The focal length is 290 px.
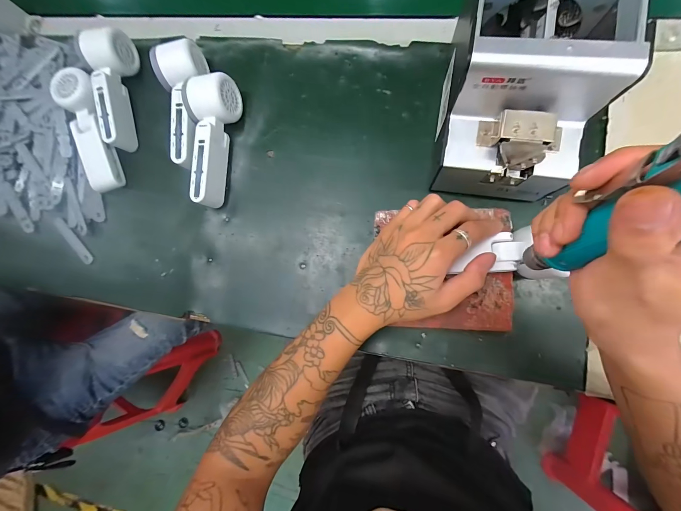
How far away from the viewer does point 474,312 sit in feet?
0.99

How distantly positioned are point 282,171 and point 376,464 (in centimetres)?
39.4

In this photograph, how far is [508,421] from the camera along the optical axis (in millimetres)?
466

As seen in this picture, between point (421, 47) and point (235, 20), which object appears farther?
point (235, 20)

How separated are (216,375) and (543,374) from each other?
114.9cm

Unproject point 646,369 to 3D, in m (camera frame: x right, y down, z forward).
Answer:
(0.200, 0.074, 0.188)

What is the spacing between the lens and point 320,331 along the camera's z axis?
11.58 inches

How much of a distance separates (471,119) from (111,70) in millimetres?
498

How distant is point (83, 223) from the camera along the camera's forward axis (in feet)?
1.41

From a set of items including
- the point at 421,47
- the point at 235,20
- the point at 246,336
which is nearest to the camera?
the point at 421,47

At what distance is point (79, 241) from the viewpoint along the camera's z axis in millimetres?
436

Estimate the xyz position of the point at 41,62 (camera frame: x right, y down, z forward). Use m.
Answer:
(-0.494, -0.319, 0.475)

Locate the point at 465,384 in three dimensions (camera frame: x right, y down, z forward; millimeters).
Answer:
(191, 198, 441)

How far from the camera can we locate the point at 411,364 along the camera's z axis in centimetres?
50.6

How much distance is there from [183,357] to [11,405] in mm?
464

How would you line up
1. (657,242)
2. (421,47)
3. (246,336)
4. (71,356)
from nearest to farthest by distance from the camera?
(657,242) → (421,47) → (71,356) → (246,336)

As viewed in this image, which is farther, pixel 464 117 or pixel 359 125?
pixel 359 125

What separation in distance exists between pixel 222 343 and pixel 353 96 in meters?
1.04

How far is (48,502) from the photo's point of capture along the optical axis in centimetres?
121.5

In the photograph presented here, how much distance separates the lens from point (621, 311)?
0.541 ft

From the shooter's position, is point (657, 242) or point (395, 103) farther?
point (395, 103)

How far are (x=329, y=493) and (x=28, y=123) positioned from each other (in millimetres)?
692

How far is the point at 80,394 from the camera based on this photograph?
1.994 ft
